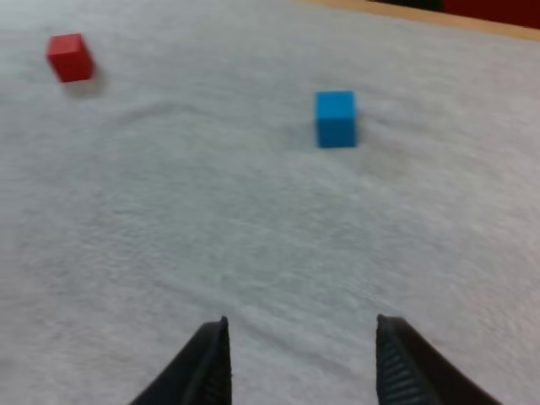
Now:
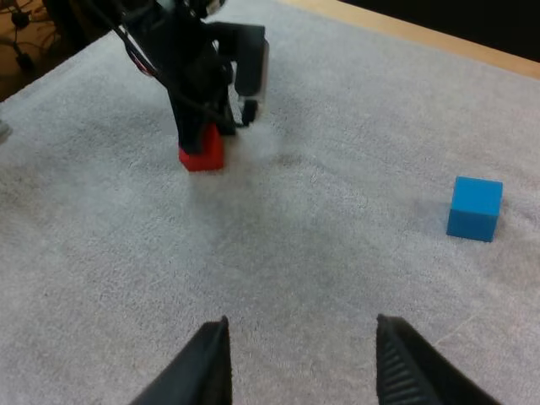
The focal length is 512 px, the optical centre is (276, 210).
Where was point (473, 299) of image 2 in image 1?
[351, 195]
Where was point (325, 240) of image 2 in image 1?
[210, 173]
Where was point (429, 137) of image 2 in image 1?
[287, 70]
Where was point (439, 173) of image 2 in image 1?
[301, 99]
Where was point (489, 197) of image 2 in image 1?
[344, 103]
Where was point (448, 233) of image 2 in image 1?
[318, 146]
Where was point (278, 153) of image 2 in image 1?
[146, 106]
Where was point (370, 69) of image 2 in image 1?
[221, 21]
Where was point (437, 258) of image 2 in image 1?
[314, 168]
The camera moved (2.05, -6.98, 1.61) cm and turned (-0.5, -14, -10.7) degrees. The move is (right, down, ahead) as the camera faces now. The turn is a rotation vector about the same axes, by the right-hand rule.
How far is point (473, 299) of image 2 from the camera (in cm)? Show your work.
Match in image 1: (351, 195)
Lens distortion: small
Without the rotation = (351, 195) rotated by (0.5, 14, 10.7) degrees = (488, 217)
Parallax in y = 217 - 299 = -82 px
Pixels from centre = 217 - 210 = 7 px
Depth = (focal length * move down - pixels from centre * move ahead) / parallax = (512 * (-6.98) - 7 * 1.61) / (-82) = (-3573.76 - 11.27) / (-82) = -3585.03 / (-82) = 43.7 cm
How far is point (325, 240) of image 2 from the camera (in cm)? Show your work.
Match in image 1: (210, 173)
Lens distortion: small
Without the rotation = (210, 173) rotated by (0.5, 14, 10.7) degrees = (343, 169)
Parallax in y = 169 - 240 = -71 px
Pixels from centre = 169 - 210 = -41 px
Depth = (focal length * move down - pixels from centre * move ahead) / parallax = (512 * (-6.98) - (-41) * 1.61) / (-71) = (-3573.76 - (-66.01)) / (-71) = -3507.75 / (-71) = 49.4 cm
